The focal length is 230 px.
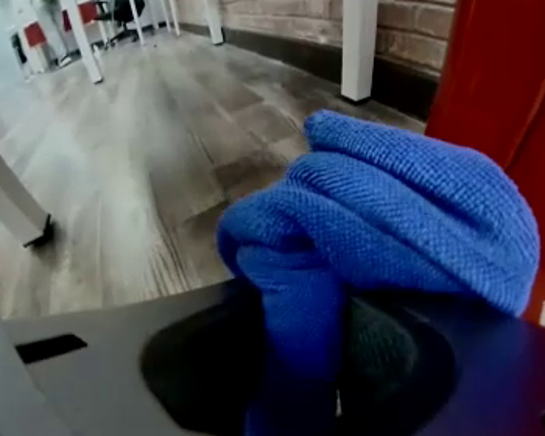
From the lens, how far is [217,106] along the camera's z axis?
1.799 ft

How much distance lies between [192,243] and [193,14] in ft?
6.427

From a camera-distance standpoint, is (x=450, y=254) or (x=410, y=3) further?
(x=410, y=3)

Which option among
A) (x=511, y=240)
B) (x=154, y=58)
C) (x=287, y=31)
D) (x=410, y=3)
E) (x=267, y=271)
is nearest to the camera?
(x=511, y=240)

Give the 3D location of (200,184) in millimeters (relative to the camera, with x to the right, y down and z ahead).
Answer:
(-116, -50, 373)

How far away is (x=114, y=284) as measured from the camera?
28.0 centimetres

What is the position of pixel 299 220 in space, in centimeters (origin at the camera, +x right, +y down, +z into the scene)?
(0.9, 0.1, 8.3)

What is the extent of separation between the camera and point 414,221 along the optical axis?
0.219ft

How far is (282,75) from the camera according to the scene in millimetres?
638

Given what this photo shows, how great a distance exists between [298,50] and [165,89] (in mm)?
465

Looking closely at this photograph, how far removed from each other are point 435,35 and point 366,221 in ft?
1.465

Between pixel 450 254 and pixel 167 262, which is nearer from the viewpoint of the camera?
pixel 450 254

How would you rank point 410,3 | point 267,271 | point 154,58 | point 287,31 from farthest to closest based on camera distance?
point 154,58 > point 287,31 > point 410,3 > point 267,271

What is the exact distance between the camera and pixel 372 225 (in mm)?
74

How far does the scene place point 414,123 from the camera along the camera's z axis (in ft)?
1.308

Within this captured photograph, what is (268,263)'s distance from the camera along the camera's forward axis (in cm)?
9.3

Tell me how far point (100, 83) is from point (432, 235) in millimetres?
1405

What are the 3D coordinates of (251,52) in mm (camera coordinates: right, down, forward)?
(-115, -730, 889)

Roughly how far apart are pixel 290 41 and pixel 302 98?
0.996 feet

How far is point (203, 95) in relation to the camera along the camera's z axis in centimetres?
60.6

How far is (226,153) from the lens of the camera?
415mm

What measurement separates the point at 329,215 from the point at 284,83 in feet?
2.110

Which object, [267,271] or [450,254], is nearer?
[450,254]
